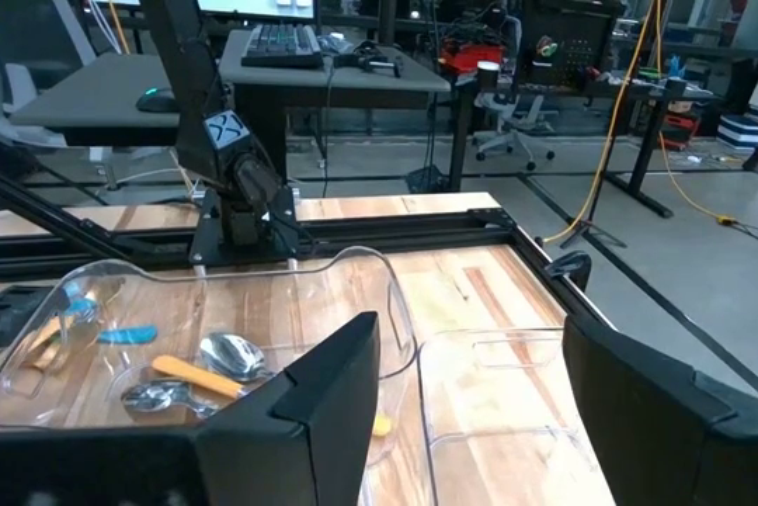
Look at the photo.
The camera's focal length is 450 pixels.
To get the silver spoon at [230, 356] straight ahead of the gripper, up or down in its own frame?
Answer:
down
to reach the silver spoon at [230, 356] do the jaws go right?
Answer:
no
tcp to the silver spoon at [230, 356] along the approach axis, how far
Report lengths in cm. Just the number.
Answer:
25.8
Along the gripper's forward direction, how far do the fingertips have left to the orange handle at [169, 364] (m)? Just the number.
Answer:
0.243
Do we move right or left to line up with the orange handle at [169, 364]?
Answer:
left
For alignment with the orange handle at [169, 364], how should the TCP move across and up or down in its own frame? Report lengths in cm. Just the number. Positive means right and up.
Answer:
-25.4, -17.9
